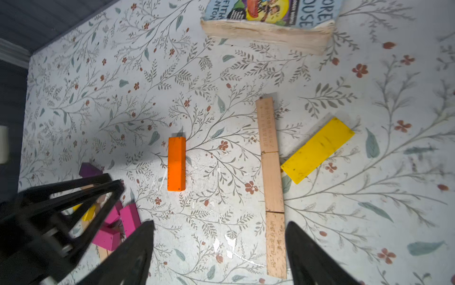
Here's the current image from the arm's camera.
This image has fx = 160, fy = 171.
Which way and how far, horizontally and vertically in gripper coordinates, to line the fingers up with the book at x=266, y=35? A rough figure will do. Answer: 6 centimetres to the right, 11 centimetres up
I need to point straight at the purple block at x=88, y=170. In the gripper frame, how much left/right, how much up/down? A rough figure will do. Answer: 31 centimetres to the left, 14 centimetres down
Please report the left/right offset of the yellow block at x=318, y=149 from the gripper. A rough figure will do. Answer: 12 centimetres to the right
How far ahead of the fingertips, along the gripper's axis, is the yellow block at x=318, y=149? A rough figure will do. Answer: 12 centimetres
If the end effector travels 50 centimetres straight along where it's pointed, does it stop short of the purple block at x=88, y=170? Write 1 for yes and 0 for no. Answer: 0
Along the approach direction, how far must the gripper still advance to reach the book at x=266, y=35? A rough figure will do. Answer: 21 centimetres
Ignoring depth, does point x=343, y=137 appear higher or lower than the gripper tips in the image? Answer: higher
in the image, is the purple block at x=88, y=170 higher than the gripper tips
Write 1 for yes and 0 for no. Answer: 1
